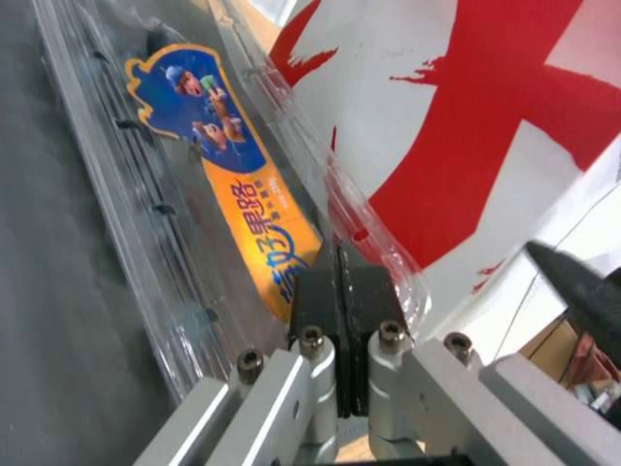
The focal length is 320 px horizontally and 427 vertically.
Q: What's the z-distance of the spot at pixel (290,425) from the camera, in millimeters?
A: 81 mm
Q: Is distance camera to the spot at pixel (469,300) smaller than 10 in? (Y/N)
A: Y
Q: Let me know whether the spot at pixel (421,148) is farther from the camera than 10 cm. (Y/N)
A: Y
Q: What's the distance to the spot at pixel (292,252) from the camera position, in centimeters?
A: 14.6 cm
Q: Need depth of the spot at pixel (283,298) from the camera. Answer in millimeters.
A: 138 mm
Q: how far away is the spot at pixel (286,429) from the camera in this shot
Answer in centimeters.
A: 7.9 cm
